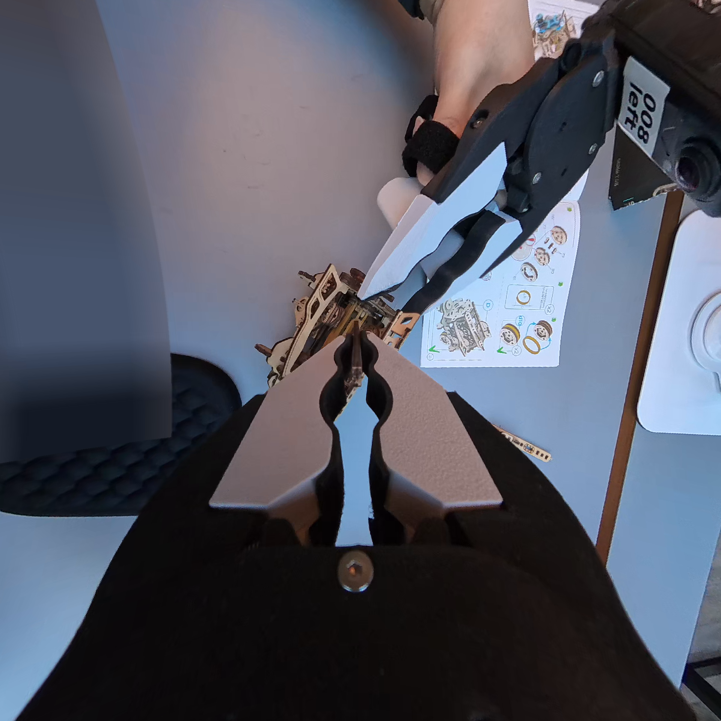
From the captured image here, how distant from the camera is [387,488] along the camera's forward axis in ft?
0.232

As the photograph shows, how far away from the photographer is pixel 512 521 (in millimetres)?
61

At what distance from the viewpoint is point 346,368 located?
0.129 metres

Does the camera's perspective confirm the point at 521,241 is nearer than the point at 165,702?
No

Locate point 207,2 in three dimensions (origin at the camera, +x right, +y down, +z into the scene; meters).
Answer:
(-0.105, -0.246, 0.208)

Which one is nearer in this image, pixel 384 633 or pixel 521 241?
pixel 384 633

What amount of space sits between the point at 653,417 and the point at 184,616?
1.438 ft

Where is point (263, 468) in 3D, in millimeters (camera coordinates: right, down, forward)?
(-23, 26, 72)

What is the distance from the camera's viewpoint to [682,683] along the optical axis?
1540 mm

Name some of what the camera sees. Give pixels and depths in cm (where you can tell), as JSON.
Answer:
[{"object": "model", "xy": [323, 312], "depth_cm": 19.2}, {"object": "thin wooden stick", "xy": [356, 351], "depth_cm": 13.1}, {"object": "loose wooden strip", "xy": [522, 444]}]

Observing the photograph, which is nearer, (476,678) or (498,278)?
(476,678)

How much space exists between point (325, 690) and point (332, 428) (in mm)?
52

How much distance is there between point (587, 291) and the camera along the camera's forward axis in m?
0.291

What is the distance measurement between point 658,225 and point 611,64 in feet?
0.760

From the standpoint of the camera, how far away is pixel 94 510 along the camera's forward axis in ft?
0.738

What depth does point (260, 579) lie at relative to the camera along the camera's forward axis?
49 mm

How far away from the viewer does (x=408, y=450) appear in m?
0.076

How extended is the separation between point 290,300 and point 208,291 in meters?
0.062
